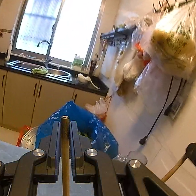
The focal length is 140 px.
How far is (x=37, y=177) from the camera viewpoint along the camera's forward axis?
63mm

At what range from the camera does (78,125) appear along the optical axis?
0.81 meters

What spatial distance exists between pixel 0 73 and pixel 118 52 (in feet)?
4.09

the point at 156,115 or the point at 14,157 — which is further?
the point at 156,115

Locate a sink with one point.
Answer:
[52,72]

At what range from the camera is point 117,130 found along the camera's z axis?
104.7 cm

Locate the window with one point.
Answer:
(61, 18)

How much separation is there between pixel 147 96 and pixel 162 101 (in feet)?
0.27

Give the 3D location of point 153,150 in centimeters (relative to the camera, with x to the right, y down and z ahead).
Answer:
(29.3, 26.1, 62.5)

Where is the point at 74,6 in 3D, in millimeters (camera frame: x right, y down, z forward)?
(-271, -1319, 1656)

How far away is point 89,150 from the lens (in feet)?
0.28

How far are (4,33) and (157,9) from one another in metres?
1.87

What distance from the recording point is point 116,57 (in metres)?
1.40

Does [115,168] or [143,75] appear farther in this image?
[143,75]

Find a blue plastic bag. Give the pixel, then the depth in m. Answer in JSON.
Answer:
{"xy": [88, 119], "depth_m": 0.814}

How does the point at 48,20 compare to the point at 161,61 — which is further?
the point at 48,20

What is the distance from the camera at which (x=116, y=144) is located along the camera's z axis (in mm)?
788

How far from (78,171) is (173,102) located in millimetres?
625

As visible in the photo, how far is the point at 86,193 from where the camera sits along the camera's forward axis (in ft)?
1.29

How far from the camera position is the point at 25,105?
133.2 cm
